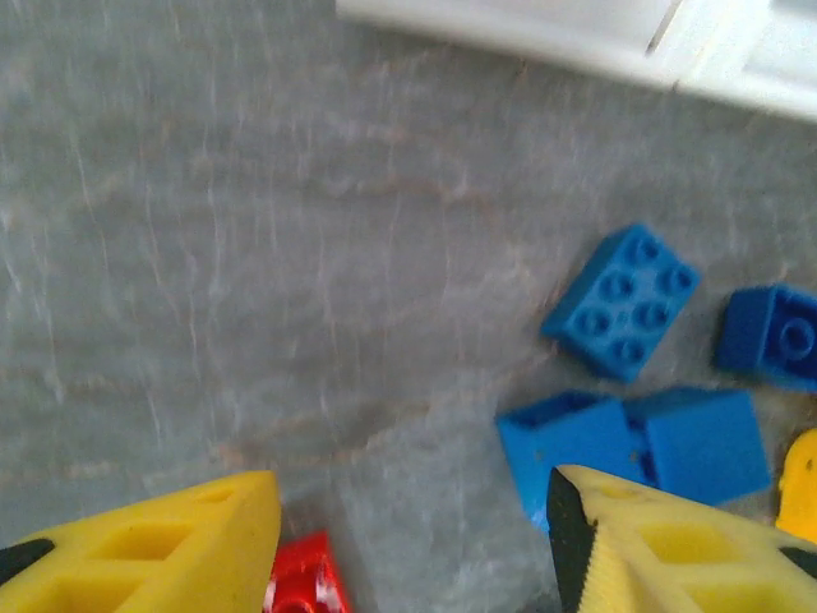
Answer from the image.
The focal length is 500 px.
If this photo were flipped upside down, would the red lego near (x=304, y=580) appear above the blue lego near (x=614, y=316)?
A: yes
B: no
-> A
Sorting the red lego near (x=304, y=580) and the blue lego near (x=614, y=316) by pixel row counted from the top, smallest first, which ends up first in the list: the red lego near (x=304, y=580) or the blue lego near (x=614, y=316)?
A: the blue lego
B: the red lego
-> A
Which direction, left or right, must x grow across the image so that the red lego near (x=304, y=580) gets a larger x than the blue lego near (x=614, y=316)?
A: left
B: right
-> A
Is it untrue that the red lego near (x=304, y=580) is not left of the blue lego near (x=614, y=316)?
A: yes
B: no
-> A
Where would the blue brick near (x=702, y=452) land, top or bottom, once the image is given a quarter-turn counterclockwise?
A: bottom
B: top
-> B
